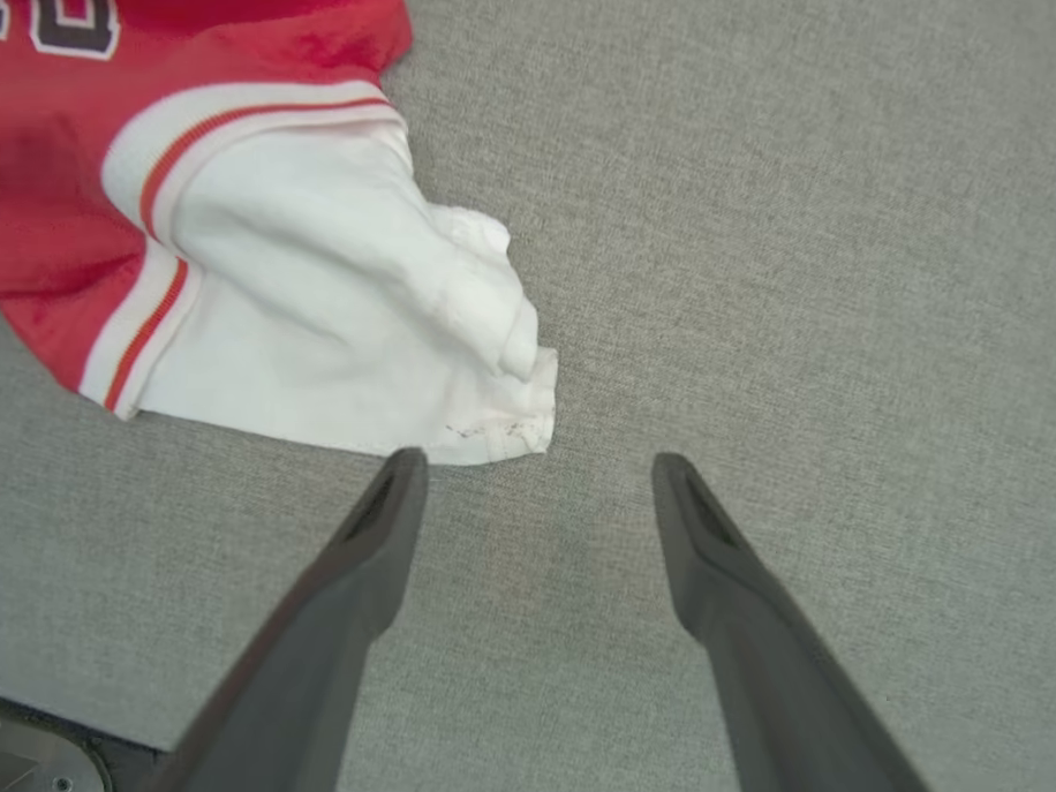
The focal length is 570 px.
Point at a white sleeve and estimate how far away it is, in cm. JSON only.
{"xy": [356, 341], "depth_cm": 16.0}
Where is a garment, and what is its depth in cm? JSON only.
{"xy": [115, 163], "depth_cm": 13.1}
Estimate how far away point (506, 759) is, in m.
0.186
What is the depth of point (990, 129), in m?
0.189
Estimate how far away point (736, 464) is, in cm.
18.2
